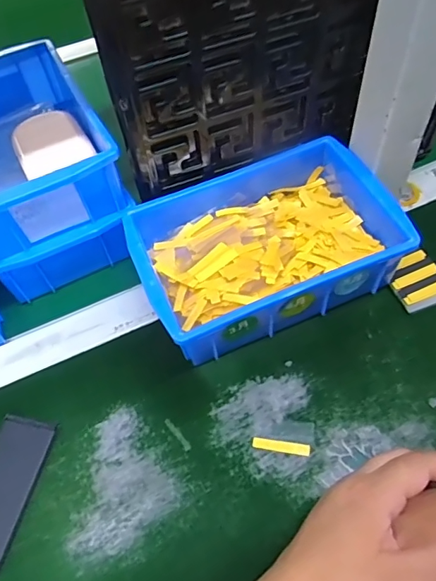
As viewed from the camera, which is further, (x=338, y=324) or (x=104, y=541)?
(x=338, y=324)

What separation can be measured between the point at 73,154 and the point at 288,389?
0.841 feet

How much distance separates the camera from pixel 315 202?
405 mm

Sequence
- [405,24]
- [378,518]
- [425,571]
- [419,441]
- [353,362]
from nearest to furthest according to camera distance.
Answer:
[425,571]
[378,518]
[405,24]
[419,441]
[353,362]

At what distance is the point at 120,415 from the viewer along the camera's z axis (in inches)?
13.71

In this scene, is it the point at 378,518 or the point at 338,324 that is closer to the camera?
the point at 378,518

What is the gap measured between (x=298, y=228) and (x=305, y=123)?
0.284ft

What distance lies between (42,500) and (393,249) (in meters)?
0.300

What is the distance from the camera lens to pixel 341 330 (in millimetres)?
374

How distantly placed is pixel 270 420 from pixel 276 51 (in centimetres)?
26.2

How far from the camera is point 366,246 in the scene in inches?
14.50

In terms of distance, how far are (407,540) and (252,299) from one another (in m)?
0.187

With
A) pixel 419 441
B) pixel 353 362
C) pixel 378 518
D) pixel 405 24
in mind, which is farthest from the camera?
pixel 353 362

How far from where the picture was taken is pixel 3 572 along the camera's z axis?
297 millimetres

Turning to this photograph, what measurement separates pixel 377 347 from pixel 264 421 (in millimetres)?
104

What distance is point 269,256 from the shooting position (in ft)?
1.235

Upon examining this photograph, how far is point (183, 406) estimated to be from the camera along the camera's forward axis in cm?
35.0

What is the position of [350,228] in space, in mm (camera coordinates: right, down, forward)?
(109, -51, 383)

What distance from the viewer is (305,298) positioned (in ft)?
1.143

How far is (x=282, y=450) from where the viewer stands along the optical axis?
32.5 cm

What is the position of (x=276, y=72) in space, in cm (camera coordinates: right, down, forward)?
(4.3, -15.8, 33.7)

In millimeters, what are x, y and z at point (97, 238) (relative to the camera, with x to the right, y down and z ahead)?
(-103, -44, 398)

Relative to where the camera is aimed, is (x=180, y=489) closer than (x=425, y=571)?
No
